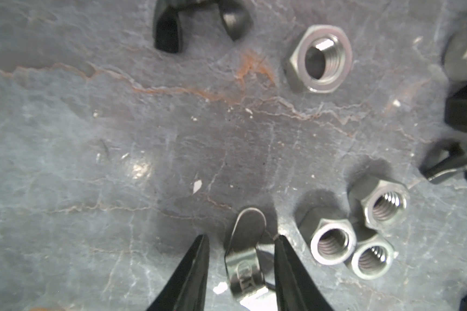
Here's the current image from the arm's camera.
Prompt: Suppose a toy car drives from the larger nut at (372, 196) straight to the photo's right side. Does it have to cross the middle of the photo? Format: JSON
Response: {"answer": "no"}

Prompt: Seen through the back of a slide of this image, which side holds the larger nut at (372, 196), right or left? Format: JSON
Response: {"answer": "left"}

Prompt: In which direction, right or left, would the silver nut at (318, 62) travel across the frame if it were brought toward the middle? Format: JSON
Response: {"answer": "left"}

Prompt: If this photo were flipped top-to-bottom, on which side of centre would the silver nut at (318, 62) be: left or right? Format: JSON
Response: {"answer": "right"}

